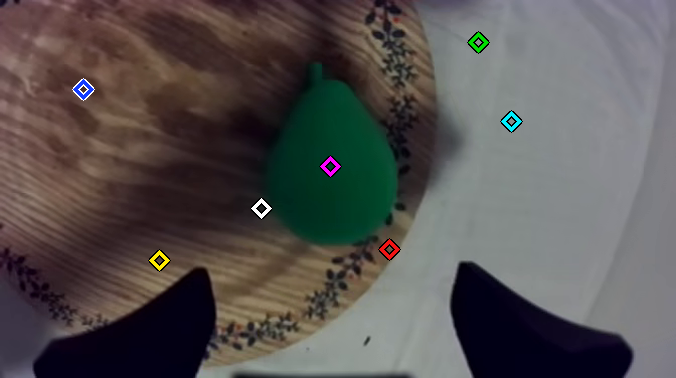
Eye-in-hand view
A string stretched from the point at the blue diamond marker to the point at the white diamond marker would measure 125 millimetres.
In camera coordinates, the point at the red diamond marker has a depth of 238 millimetres.
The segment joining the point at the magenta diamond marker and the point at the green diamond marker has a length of 129 millimetres.
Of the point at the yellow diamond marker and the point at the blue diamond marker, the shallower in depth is the point at the blue diamond marker.
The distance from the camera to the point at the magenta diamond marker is 169 millimetres.
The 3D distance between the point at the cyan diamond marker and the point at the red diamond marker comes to 116 millimetres.
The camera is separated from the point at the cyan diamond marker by 240 millimetres.
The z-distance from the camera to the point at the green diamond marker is 219 millimetres.
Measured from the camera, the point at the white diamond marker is 219 millimetres away.
